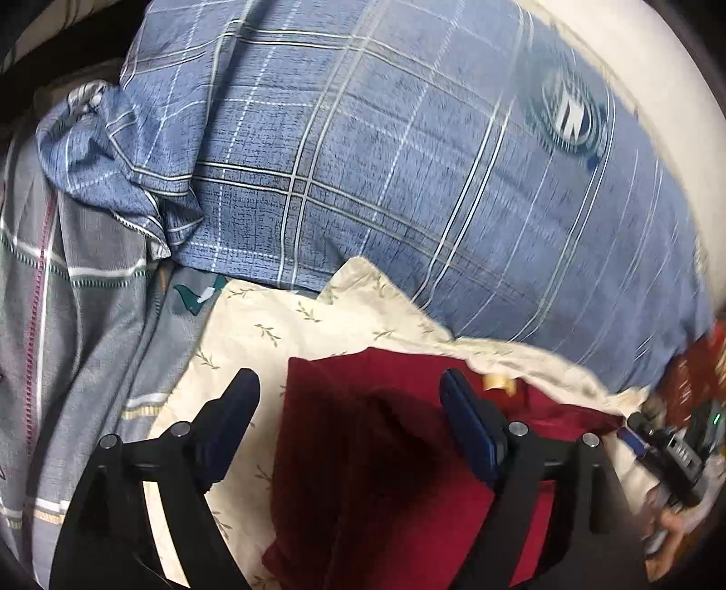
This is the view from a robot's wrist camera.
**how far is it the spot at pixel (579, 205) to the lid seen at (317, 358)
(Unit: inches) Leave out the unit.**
not in frame

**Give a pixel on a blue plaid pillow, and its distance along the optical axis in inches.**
(386, 172), 8.9 inches

